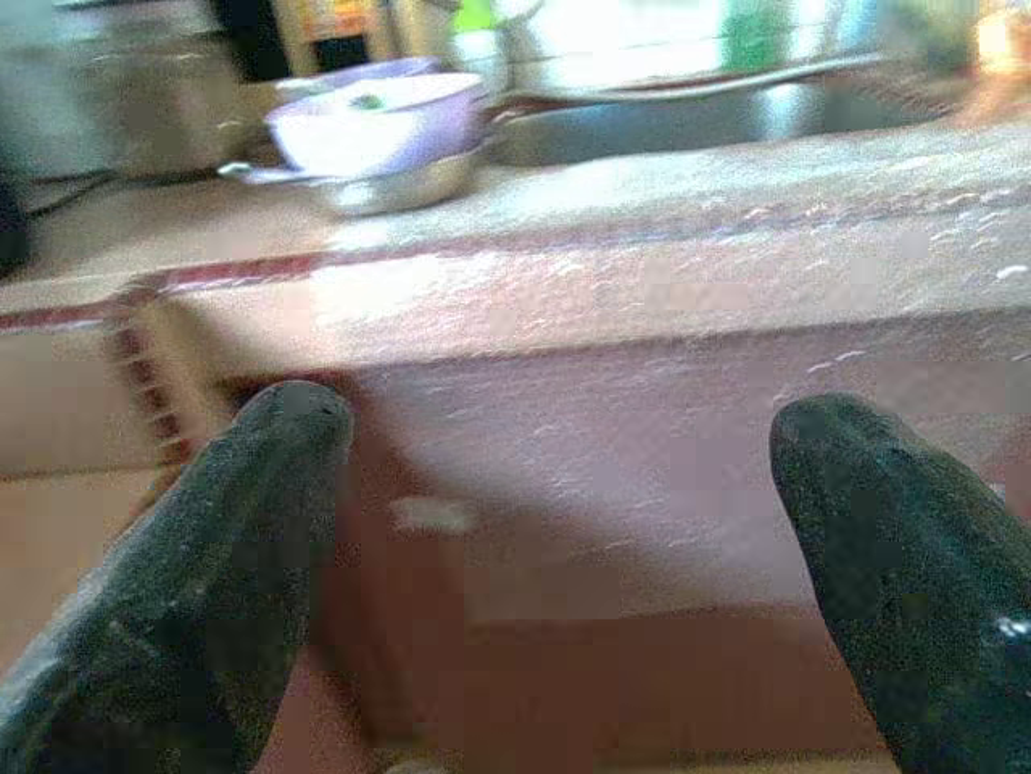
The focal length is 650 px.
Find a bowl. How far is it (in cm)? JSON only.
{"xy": [392, 124], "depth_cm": 40.3}
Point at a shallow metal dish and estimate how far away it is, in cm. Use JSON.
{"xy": [413, 189], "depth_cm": 41.7}
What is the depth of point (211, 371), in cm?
41.3
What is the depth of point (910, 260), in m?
0.37
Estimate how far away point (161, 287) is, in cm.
38.8
